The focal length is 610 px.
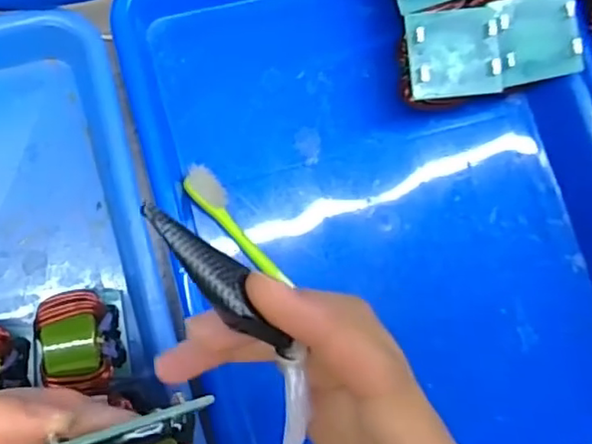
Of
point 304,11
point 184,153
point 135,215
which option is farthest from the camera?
point 304,11

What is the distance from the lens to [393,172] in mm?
365

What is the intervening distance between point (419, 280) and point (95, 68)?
0.706 ft

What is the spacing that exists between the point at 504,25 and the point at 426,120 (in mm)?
63

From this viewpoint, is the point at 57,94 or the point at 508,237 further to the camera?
the point at 508,237

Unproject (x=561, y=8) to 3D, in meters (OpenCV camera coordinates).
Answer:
(0.135, -0.113, 0.353)

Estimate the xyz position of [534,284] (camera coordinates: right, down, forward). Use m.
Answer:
(0.131, 0.035, 0.380)

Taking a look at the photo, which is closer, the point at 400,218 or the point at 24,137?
the point at 24,137

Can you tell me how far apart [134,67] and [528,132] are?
23.6 cm

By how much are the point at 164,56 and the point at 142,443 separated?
242 millimetres

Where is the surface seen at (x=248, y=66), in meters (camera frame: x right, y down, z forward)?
(-0.030, -0.092, 0.356)

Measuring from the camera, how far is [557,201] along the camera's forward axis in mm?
387

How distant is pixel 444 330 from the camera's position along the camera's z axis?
1.198 ft

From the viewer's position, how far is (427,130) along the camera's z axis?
0.376 meters

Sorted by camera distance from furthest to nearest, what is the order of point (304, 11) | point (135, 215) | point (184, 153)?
point (304, 11)
point (184, 153)
point (135, 215)

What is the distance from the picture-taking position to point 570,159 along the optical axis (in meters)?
0.383

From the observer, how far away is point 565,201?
1.267 feet

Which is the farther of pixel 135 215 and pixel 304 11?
pixel 304 11

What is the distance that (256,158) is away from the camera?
0.347m

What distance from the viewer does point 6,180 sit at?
30.7 centimetres

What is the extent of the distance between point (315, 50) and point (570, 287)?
0.200 metres

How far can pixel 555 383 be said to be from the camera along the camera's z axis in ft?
1.231

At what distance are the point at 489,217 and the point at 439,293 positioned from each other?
0.174ft
